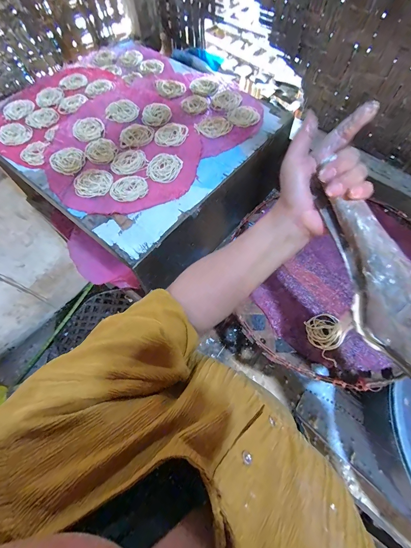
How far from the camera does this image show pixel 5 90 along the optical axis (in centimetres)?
83.4

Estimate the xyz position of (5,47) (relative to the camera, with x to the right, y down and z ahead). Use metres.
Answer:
(-0.601, -0.680, 0.775)

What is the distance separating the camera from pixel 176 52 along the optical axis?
3.239 feet

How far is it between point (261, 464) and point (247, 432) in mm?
28

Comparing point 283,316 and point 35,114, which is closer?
point 283,316

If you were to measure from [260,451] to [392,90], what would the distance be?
80.3 cm

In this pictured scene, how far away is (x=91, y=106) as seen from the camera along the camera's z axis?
63.6 centimetres

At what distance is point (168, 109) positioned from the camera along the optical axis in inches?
24.26

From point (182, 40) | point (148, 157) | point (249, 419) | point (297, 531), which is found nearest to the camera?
point (297, 531)

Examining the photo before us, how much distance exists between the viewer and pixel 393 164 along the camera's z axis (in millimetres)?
723

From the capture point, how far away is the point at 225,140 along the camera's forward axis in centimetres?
58.2

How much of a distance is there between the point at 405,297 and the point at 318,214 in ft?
0.356

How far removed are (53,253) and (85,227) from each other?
81.3cm

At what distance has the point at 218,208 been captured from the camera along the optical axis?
22.90 inches

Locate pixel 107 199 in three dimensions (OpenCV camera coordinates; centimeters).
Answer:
(-19.5, -14.9, 51.5)

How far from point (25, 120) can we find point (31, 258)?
2.129 ft

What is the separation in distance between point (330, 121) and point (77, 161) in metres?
0.714

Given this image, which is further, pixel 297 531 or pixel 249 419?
pixel 249 419

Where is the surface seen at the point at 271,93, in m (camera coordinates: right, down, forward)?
(0.225, -0.620, 0.885)

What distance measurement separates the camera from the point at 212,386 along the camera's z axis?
11.13 inches

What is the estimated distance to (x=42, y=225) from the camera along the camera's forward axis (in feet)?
3.445

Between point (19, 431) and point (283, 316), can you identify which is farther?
point (283, 316)

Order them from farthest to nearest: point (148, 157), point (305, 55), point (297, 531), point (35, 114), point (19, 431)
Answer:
point (305, 55)
point (35, 114)
point (148, 157)
point (297, 531)
point (19, 431)
